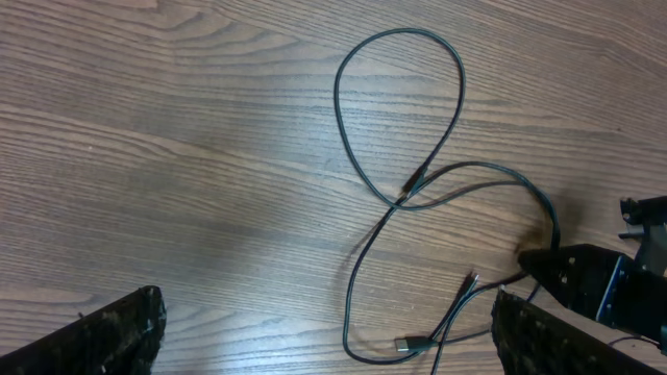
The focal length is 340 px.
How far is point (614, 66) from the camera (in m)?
0.404
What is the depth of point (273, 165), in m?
0.343
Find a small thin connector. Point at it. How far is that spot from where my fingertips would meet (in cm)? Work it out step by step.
Where the fingertips would meet: at (331, 308), depth ≈ 9.5 cm
Small thin connector: at (418, 343), depth ≈ 39.8 cm
Ahead = object depth - fingertip depth = 39.8 - 9.5 = 30.3 cm
Right of the fingertips ≈ 10.0 cm
Down from the fingertips ≈ 14.9 cm
Distance = √(ahead² + right² + down²) = √(30.3² + 10.0² + 14.9²) = 35.2 cm
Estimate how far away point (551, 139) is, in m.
0.400
